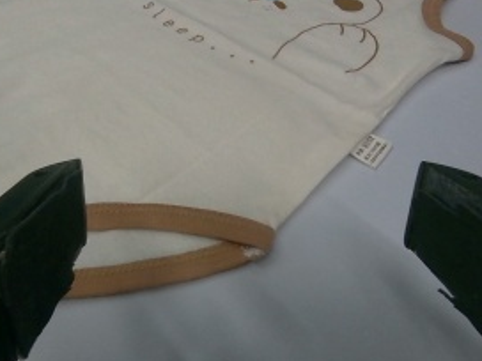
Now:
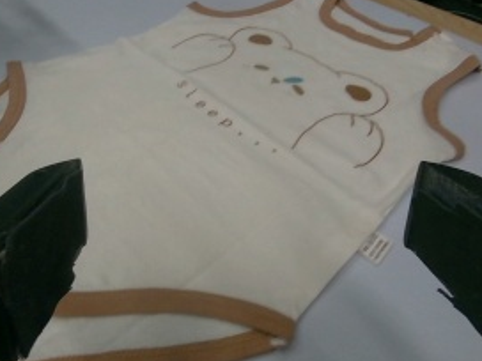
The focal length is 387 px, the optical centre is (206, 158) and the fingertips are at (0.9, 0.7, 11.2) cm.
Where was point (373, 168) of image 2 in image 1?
[367, 73]
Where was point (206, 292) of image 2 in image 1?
[166, 205]
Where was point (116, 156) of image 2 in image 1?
[68, 75]
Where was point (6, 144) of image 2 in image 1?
out of view
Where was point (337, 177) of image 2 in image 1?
[325, 83]
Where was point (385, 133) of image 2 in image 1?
[380, 39]
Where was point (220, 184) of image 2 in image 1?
[188, 96]
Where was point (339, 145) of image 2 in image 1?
[327, 53]
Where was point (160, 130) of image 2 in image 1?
[121, 48]
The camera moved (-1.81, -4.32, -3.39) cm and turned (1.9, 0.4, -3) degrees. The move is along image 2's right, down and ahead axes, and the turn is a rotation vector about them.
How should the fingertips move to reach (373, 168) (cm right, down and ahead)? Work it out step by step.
In image 1: (367, 73)
Lens distortion: small
With the camera's turn undone = (367, 73) rotated by (-1.9, -0.4, 3) degrees = (367, 95)
Disparity in y = 95 - 168 = -73 px
Pixels from centre = 95 - 158 = -63 px
Depth = (focal length × move down - pixels from centre × move ahead) / disparity = (387 × (-4.32) - (-63) × (-3.39)) / (-73) = (-1671.84 - 213.57) / (-73) = -1885.41 / (-73) = 25.8 cm
Right of the camera = (x - centre x) × depth / focal length = (373 - 206) × 25.8 / 387 = 11.1 cm
Down from the camera = (y - centre y) × depth / focal length = (168 - 158) × 25.8 / 387 = 0.7 cm
From the fingertips = (right, down, depth) - fingertips = (11.1, 0.7, 25.8) - (0.9, 0.7, 11.2) = (10.2, 0.0, 14.6) cm
Between the fingers? no
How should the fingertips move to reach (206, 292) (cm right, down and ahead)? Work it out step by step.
In image 1: (166, 205)
Lens distortion: small
With the camera's turn undone = (166, 205) rotated by (-1.9, -0.4, 3) degrees = (160, 216)
Disparity in y = 216 - 292 = -76 px
Pixels from centre = 216 - 158 = 58 px
Depth = (focal length × move down - pixels from centre × move ahead) / disparity = (387 × (-4.32) - 58 × (-3.39)) / (-76) = (-1671.84 - (-196.62)) / (-76) = -1475.22 / (-76) = 19.4 cm
Right of the camera = (x - centre x) × depth / focal length = (206 - 206) × 19.4 / 387 = 0.0 cm
Down from the camera = (y - centre y) × depth / focal length = (292 - 158) × 19.4 / 387 = 6.7 cm
From the fingertips = (right, down, depth) - fingertips = (0.0, 6.7, 19.4) - (0.9, 0.7, 11.2) = (-0.9, 6.0, 8.2) cm
Between the fingers? no
